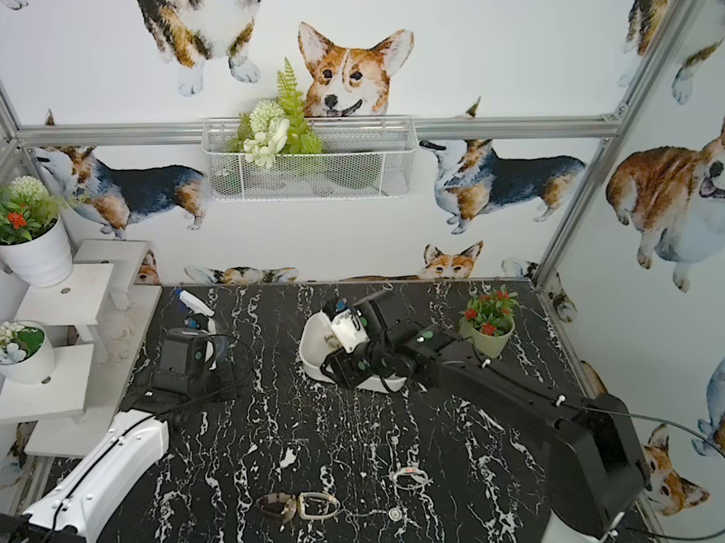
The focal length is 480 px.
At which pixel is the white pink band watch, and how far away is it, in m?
(405, 478), 0.910 m
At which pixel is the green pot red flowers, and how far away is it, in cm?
(487, 321), 100.9 cm
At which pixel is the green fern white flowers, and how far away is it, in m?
(270, 129), 0.809 m
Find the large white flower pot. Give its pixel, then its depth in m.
(24, 220), 0.821 m
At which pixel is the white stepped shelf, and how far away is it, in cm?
(70, 412), 82.7 cm
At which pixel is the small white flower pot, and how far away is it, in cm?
(22, 351), 80.9 cm
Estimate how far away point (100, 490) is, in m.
0.480
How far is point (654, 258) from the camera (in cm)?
90.6
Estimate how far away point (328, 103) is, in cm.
92.9
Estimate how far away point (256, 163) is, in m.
0.846
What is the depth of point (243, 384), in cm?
100.1
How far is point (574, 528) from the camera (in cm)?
51.5
